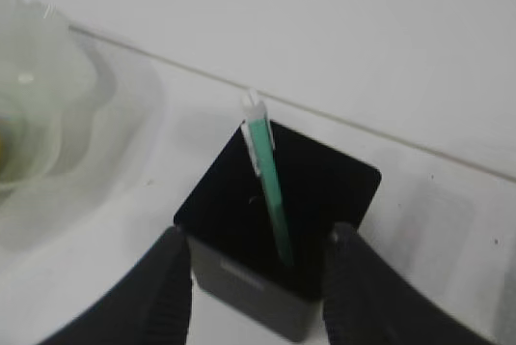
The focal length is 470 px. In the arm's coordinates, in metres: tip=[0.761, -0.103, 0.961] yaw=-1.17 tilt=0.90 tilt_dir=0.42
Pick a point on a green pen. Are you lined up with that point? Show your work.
Green pen: pixel (256, 128)
Where the gripper would land if lowered straight down: (256, 307)
Gap right in the image ~ 0.000 m
Gap up in the image ~ 0.077 m
Image right, in the arm's axes = (cos(yaw), sin(yaw)) = (cos(-1.17), sin(-1.17)) = (0.390, -0.921)
Image up, in the arm's axes = (-sin(yaw), cos(yaw)) = (0.921, 0.390)
Move = gap right * image right + gap up * image up = 0.000 * (0.390, -0.921) + 0.077 * (0.921, 0.390) = (0.071, 0.030) m
Goal = tip + move = (0.761, -0.103) + (0.071, 0.030) = (0.832, -0.073) m
Distance to move = sqrt(0.071**2 + 0.030**2) = 0.077 m
Lined up (within 0.02 m)? 0.077 >= 0.02, so no
